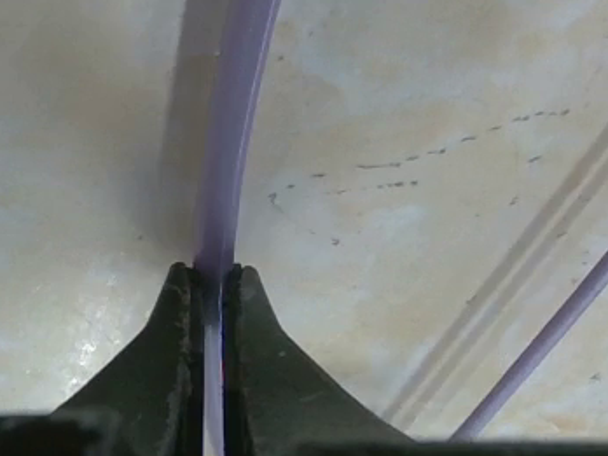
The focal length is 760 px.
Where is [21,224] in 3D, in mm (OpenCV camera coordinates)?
(-53, -1, 137)

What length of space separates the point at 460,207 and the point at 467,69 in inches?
1.39

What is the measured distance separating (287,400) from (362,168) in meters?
0.083

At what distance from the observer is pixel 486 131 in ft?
0.540

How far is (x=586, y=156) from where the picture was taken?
0.591 feet

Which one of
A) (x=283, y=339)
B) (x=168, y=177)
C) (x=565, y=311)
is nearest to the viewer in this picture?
(x=283, y=339)

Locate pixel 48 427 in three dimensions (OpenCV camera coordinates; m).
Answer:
(-0.011, 0.009, 0.033)

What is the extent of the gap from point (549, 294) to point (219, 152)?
11.0 cm

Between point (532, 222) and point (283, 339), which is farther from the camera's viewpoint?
point (532, 222)

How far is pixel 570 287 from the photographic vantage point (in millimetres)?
209

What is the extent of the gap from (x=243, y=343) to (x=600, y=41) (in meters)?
0.105

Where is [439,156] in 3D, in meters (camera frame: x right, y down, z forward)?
(0.028, -0.015, 0.164)

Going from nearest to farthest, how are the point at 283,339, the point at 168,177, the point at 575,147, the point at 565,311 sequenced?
1. the point at 283,339
2. the point at 168,177
3. the point at 575,147
4. the point at 565,311

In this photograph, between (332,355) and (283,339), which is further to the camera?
(332,355)

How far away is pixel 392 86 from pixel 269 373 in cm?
7.5

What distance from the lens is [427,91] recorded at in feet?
0.499

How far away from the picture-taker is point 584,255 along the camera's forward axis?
0.203 meters

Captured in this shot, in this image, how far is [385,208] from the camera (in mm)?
168

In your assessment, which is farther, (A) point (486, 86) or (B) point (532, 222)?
(B) point (532, 222)

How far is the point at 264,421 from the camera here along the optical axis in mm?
76

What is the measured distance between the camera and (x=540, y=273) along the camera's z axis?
0.660 feet

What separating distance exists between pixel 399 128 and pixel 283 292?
46 mm

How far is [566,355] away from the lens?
22.9 cm
